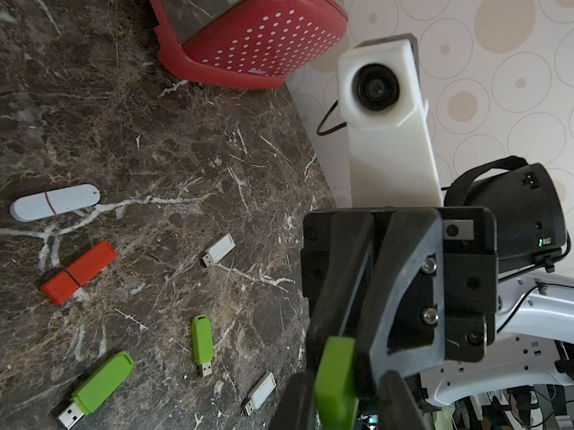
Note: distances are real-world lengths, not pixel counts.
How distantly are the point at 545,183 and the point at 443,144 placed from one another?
52.2cm

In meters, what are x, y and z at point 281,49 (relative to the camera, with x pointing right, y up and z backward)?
(-0.005, 0.212, -0.454)

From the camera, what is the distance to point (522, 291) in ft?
0.934

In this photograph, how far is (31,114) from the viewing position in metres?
0.304

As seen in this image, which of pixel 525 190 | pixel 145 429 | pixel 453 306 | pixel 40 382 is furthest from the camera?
pixel 145 429

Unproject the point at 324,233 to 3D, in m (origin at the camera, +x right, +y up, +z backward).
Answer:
(0.020, -0.009, -0.172)

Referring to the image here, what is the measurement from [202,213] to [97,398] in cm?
19.6

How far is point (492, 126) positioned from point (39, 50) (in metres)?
0.693

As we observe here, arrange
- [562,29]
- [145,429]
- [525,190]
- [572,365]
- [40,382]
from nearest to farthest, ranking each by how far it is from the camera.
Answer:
1. [525,190]
2. [40,382]
3. [145,429]
4. [572,365]
5. [562,29]

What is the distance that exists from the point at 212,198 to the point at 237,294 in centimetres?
11.7

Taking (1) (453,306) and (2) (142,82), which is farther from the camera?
(2) (142,82)

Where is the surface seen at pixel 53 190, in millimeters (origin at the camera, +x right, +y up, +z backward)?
(-176, 18, -293)

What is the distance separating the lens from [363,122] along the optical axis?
154 mm

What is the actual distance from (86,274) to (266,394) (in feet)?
0.784

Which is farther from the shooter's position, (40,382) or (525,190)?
(40,382)

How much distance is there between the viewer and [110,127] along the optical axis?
1.165ft

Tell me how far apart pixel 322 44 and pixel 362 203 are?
40.0cm

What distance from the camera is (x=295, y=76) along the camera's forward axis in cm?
73.7

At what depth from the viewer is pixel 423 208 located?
0.511ft

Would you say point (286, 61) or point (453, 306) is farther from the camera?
point (286, 61)

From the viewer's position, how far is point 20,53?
30.8 cm

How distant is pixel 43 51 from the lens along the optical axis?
324mm

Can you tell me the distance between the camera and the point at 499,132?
61.2cm
